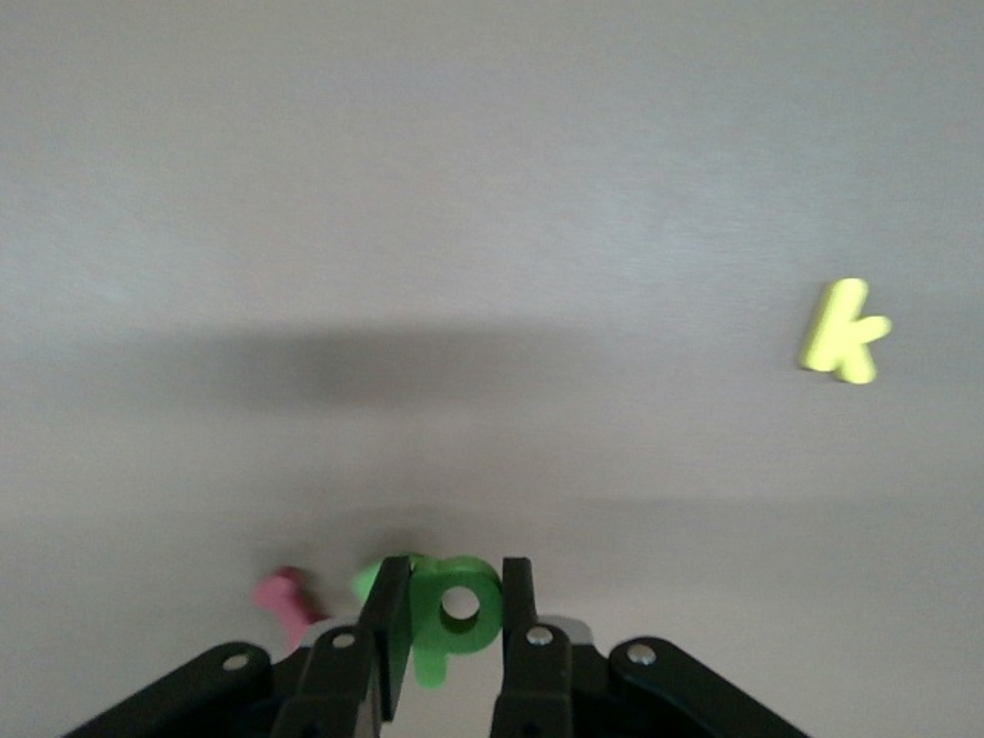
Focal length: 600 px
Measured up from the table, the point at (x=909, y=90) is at 0 centimetres.
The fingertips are 6 centimetres off the table.
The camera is 22 centimetres above the table.
